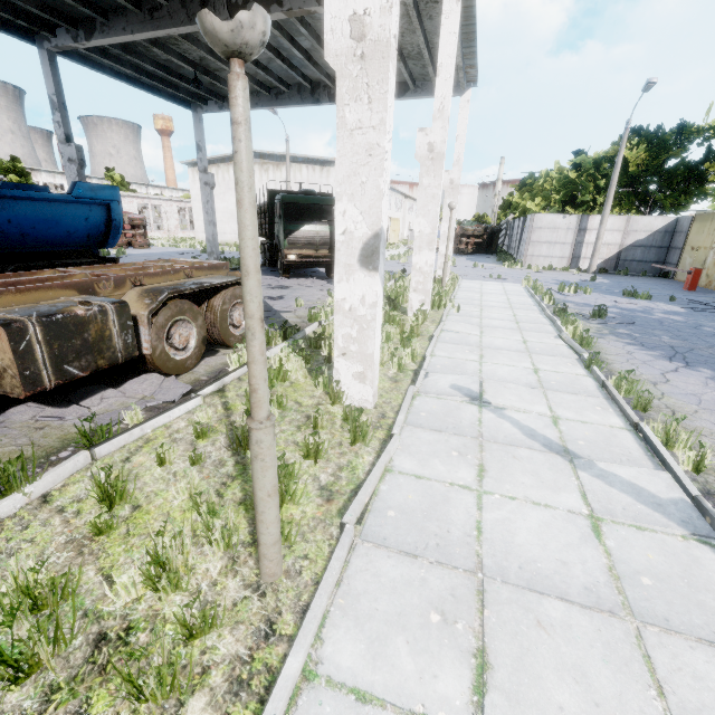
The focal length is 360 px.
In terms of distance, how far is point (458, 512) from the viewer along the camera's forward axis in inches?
132

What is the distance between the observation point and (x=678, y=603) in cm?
258

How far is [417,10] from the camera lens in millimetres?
9539

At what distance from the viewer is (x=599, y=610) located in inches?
99.0

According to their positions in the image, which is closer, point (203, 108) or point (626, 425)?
point (626, 425)

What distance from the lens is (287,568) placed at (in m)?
2.74

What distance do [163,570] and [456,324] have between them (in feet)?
28.3

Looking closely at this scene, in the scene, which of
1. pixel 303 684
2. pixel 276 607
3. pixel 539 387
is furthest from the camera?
pixel 539 387

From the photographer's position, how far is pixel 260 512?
2.41 meters

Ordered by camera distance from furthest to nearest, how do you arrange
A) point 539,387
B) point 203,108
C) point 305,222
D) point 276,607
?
point 203,108 → point 305,222 → point 539,387 → point 276,607

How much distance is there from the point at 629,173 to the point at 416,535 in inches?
1169

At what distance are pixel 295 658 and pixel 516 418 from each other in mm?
4083

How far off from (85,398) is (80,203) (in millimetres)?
6475

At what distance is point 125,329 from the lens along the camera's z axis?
15.5ft

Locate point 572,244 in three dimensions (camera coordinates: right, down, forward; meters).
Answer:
(15.02, -7.92, 24.97)

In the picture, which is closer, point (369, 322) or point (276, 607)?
point (276, 607)

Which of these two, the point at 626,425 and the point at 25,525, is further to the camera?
the point at 626,425

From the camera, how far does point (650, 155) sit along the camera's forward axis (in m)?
22.2

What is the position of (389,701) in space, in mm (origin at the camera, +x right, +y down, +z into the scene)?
(178, 1916, 1994)

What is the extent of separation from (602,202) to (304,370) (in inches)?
1159

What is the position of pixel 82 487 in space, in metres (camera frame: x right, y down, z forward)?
(-2.69, 1.27, 3.49)

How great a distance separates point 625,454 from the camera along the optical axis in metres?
4.32

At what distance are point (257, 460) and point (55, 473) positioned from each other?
8.69 feet
